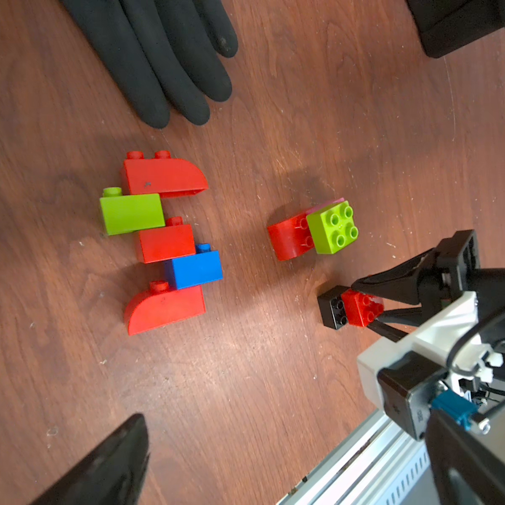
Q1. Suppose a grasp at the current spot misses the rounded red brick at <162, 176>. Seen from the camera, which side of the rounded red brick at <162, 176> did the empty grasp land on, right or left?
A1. Right

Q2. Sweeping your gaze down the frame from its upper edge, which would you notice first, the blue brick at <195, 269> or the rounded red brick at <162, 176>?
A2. The rounded red brick

